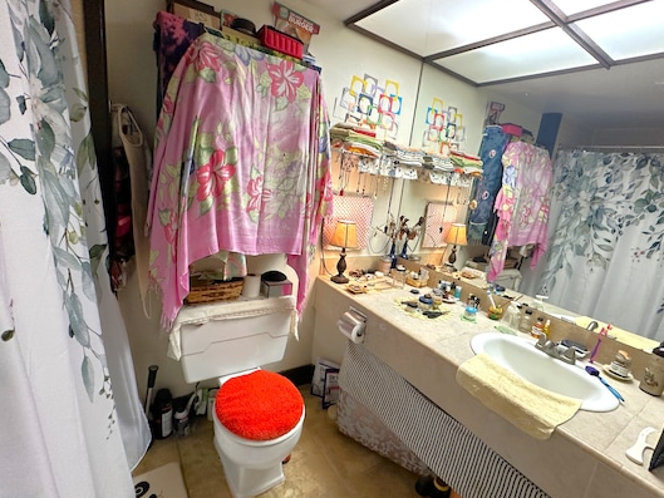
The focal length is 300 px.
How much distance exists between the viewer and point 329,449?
1.65m

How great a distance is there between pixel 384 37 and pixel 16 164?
1.70 m

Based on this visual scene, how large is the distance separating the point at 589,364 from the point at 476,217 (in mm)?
856

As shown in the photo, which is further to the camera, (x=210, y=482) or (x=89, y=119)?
(x=210, y=482)

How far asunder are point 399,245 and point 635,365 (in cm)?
129

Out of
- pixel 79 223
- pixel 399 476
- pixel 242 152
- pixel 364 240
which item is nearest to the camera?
pixel 79 223

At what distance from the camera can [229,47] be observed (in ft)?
3.85

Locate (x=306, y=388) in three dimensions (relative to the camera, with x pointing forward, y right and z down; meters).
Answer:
(2.10, -0.16, 0.98)

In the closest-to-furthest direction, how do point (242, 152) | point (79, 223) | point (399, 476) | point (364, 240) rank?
1. point (79, 223)
2. point (242, 152)
3. point (399, 476)
4. point (364, 240)

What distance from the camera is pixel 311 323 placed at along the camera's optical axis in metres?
2.05

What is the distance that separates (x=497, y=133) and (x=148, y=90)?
1.69m

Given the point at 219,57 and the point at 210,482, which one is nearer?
the point at 219,57

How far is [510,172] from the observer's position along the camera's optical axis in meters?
1.50

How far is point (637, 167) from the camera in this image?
1.06 meters

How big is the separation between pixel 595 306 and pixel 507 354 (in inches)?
16.2

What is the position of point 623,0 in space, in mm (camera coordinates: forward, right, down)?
(955, 973, -826)

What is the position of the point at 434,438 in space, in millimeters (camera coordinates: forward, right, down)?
(1236, 445, 808)

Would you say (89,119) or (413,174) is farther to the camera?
(413,174)

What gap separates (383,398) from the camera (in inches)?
57.7

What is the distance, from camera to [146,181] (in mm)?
1371

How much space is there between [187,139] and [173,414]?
4.75 ft

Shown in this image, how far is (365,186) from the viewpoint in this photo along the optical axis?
188 cm

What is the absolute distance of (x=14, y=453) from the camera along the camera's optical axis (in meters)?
0.60
